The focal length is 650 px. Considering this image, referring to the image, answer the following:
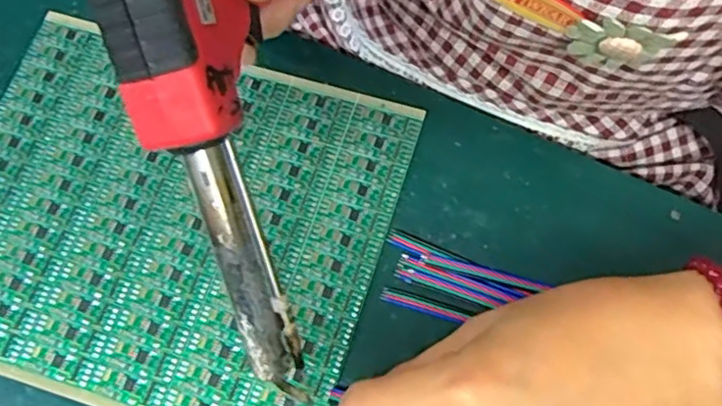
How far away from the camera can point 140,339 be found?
0.904ft

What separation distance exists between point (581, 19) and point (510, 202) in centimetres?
8.8

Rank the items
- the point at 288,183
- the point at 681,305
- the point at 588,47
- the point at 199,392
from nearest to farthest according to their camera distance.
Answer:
the point at 681,305 → the point at 588,47 → the point at 199,392 → the point at 288,183

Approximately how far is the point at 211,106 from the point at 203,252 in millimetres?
106

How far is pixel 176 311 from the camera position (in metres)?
0.278

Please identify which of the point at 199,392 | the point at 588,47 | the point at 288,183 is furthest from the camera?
the point at 288,183

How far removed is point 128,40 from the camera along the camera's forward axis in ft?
0.623

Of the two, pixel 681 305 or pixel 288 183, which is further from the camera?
pixel 288 183

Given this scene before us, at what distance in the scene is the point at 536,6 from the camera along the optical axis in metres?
0.233

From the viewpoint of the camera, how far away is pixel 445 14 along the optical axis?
0.296m

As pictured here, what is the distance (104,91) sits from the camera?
0.317 m

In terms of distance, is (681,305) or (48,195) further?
(48,195)

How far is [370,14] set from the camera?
382 millimetres

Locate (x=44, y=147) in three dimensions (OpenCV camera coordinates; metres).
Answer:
(-0.146, -0.025, 0.309)

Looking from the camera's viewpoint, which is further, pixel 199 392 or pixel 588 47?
pixel 199 392

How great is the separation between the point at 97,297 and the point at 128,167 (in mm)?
61

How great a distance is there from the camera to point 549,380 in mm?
186

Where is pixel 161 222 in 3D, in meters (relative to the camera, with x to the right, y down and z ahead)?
(-0.088, 0.009, 0.293)

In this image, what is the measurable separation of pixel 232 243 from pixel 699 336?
15.1cm

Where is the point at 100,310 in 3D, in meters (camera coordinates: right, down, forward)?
(-0.111, 0.046, 0.281)

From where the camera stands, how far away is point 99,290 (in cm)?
28.3

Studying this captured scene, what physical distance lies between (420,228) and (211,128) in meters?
0.117

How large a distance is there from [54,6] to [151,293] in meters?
0.161
